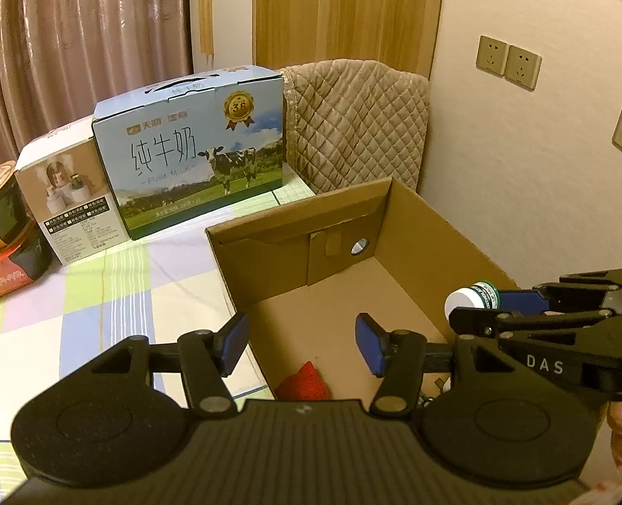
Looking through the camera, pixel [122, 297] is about 0.33 metres away.
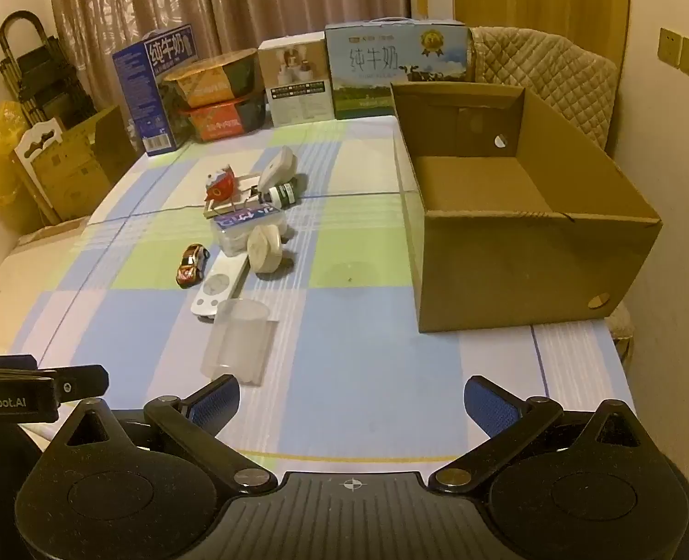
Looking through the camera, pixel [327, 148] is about 0.57 metres away.
